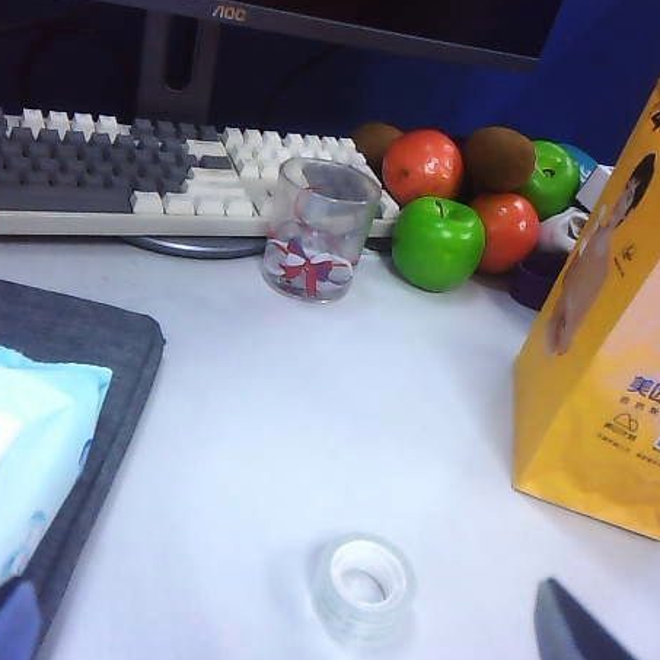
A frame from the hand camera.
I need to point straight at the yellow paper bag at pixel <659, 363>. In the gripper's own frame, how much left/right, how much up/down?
Shift 16.6 cm right and 10.2 cm down.
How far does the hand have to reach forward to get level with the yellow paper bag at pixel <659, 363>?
22.2 cm along the approach axis.
